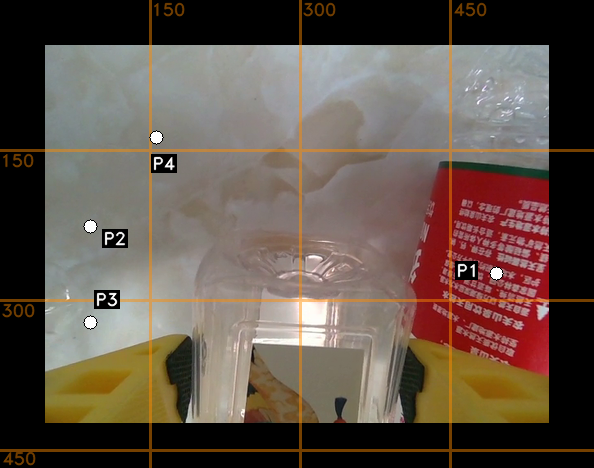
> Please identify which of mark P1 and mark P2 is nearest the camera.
mark P1
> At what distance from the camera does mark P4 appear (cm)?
11.4 cm
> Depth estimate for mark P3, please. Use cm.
12.8 cm
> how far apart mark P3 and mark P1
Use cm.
14.3 cm
